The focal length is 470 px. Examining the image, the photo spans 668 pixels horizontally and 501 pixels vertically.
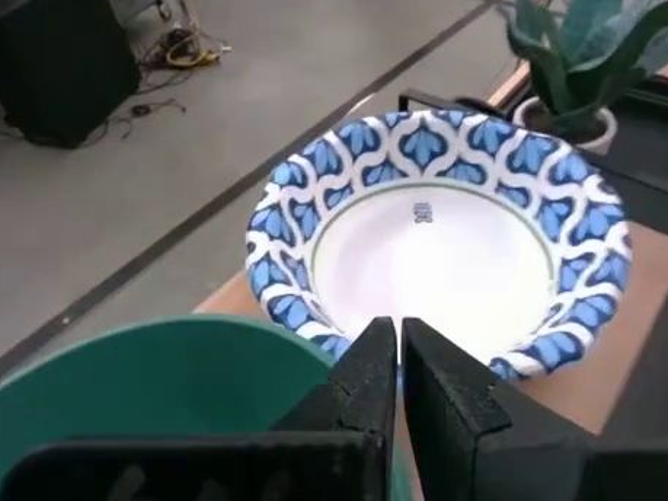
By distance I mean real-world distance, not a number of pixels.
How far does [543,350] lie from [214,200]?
1804 mm

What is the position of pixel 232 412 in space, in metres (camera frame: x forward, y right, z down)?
(0.166, -0.036, 0.057)

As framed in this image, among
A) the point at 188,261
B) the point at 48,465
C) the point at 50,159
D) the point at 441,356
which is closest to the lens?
the point at 48,465

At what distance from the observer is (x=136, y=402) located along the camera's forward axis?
6.15 inches

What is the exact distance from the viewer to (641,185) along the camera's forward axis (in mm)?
249

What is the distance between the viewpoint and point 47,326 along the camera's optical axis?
1557mm

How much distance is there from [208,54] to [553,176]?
280.0cm

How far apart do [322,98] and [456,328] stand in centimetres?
220.9

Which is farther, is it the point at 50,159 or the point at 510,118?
the point at 50,159

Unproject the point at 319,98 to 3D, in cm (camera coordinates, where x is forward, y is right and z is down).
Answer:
(229.9, -6.8, -73.8)

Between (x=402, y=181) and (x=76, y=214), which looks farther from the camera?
(x=76, y=214)

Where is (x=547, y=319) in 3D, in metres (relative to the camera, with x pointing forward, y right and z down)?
(0.205, 0.096, 0.031)

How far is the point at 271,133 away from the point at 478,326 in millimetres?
2032

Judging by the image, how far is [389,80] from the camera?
7.702ft

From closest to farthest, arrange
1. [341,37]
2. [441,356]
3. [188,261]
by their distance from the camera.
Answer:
1. [441,356]
2. [188,261]
3. [341,37]

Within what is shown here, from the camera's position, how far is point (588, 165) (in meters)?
0.239

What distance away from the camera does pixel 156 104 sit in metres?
2.414

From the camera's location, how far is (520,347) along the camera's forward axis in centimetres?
18.6

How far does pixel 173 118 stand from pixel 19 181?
71.7 cm

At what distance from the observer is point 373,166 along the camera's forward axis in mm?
285

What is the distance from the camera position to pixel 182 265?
5.465 ft

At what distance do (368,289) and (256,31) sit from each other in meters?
2.987

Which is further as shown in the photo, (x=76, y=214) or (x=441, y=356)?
(x=76, y=214)
